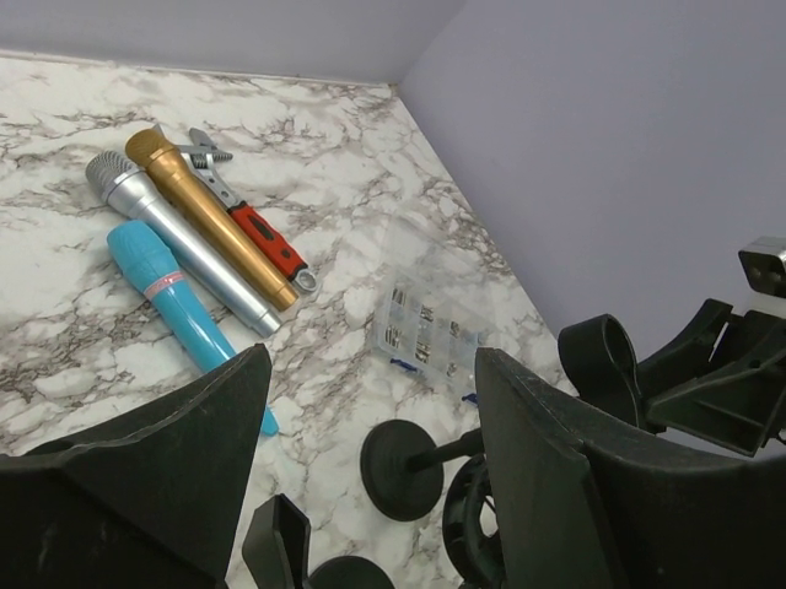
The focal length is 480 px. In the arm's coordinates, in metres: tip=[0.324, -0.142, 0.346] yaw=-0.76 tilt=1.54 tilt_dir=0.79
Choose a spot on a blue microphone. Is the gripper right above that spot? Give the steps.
Blue microphone: at (145, 260)
Where the gripper would land: (131, 538)
Offset right in the picture ≈ -0.065 m (measured parallel to the ground, though from here the point appears right of the landing spot)
Offset up in the picture ≈ 0.211 m
Picture right, in the arm's axes = (cos(yaw), sin(yaw)) = (cos(-0.76), sin(-0.76)) = (0.725, -0.689)
Picture up, in the arm's axes = (-sin(yaw), cos(yaw)) = (0.689, 0.725)
Move = offset right * picture right + offset up * picture up = -0.065 * (0.725, -0.689) + 0.211 * (0.689, 0.725) = (0.098, 0.198) m
New position = tip + move = (0.324, -0.142) + (0.098, 0.198) = (0.422, 0.056) m
Distance to move = sqrt(0.098^2 + 0.198^2) = 0.221 m
Lined up (within 0.02 m)? 0.221 >= 0.02, so no
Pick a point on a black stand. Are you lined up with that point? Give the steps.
Black stand: at (402, 473)
Where the gripper would land: (131, 538)
Offset right in the picture ≈ 0.244 m
Offset up in the picture ≈ 0.093 m
Picture right, in the arm's axes = (cos(yaw), sin(yaw)) = (cos(-0.76), sin(-0.76)) = (0.725, -0.689)
Picture up, in the arm's axes = (-sin(yaw), cos(yaw)) = (0.689, 0.725)
Move = offset right * picture right + offset up * picture up = 0.244 * (0.725, -0.689) + 0.093 * (0.689, 0.725) = (0.241, -0.101) m
New position = tip + move = (0.324, -0.142) + (0.241, -0.101) = (0.565, -0.243) m
Distance to move = sqrt(0.241^2 + (-0.101)^2) = 0.261 m
Lined up (within 0.02 m)? 0.261 >= 0.02, so no
